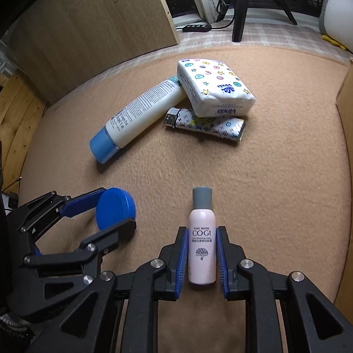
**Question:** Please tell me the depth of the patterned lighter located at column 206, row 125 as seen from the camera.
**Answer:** I'd estimate 5.7 inches.

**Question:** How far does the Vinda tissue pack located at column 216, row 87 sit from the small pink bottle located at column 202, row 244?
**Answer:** Around 4.7 inches, point to point.

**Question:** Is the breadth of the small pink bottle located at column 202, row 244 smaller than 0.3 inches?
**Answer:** no

